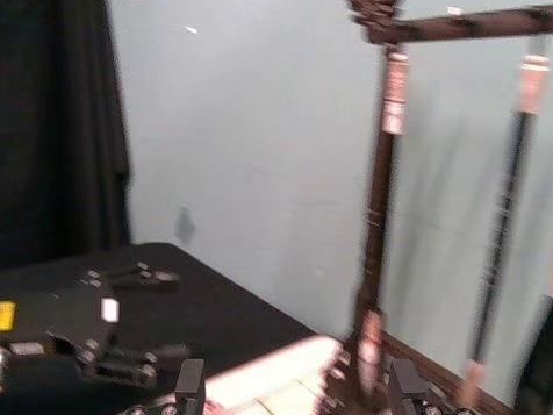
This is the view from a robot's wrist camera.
what is distance of the surface at x=120, y=54 to the camera
Answer in cm. Answer in a sentence. Answer: The range from the camera to the surface at x=120, y=54 is 107.6 cm.
Which of these two is further from the camera: the surface at x=281, y=312, the surface at x=107, y=228? Answer in a sentence. Answer: For the surface at x=281, y=312 versus the surface at x=107, y=228, the deeper object is the surface at x=107, y=228.
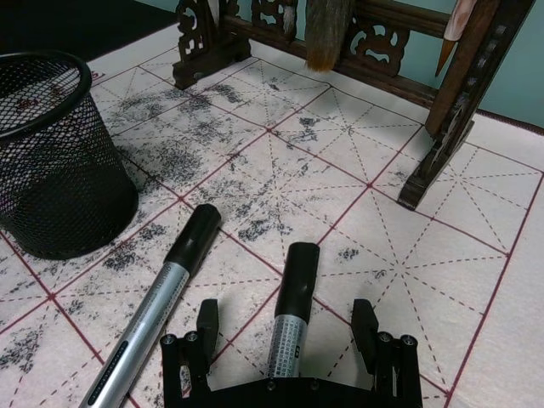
what is distance of the surface at x=132, y=292 to the camera
Answer in cm. Answer in a sentence. Answer: The range from the camera to the surface at x=132, y=292 is 19.9 cm.
Which of these two is further from the camera: the surface at x=322, y=206, the surface at x=70, y=158? Answer in a sentence. Answer: For the surface at x=322, y=206 versus the surface at x=70, y=158, the deeper object is the surface at x=322, y=206.
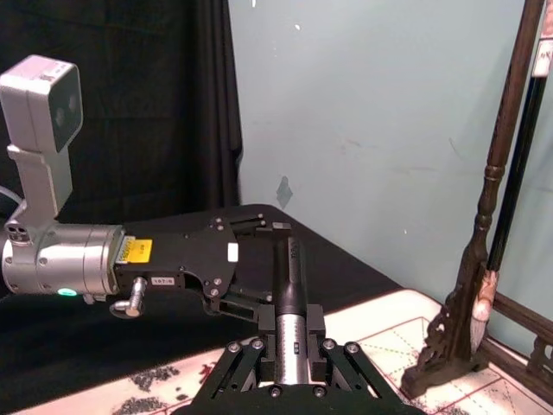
what is distance of the surface at x=455, y=401 to the camera
Answer in cm. Answer in a sentence. Answer: The range from the camera to the surface at x=455, y=401 is 29.8 cm.
Which of these two is further from the camera: the surface at x=248, y=316, the surface at x=457, y=116? Answer in a sentence. Answer: For the surface at x=248, y=316 versus the surface at x=457, y=116, the deeper object is the surface at x=457, y=116.
